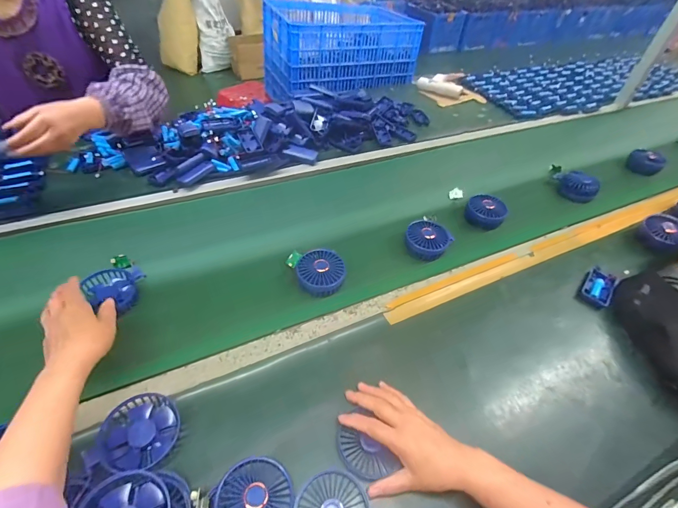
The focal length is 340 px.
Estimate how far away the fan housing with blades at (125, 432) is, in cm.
42.2
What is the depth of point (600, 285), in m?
0.631
